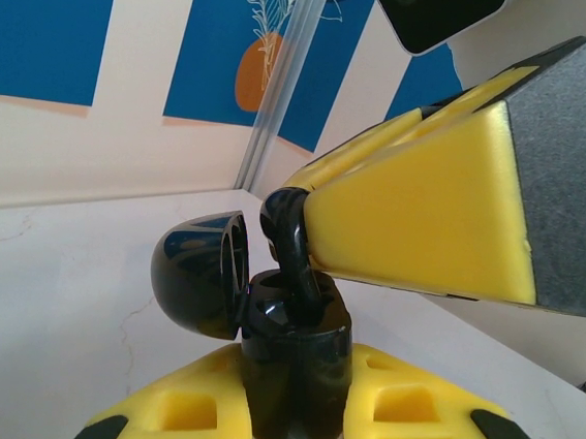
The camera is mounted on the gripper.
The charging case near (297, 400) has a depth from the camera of 0.073 metres.
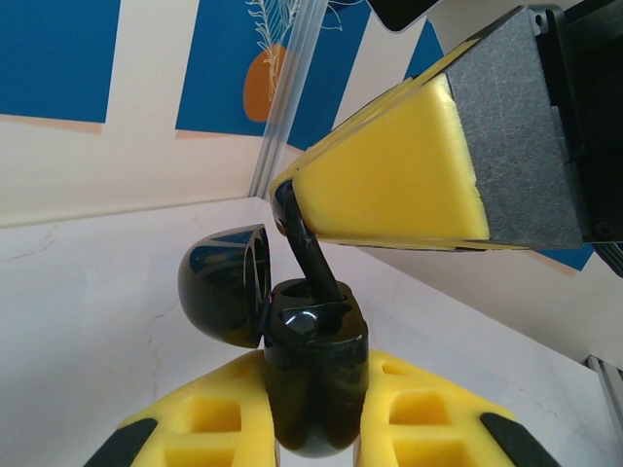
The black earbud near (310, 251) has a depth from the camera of 0.086 metres.
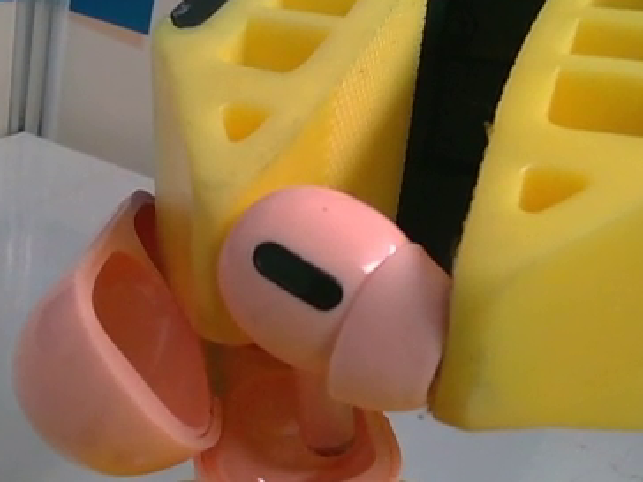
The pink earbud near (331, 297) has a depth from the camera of 0.053 metres.
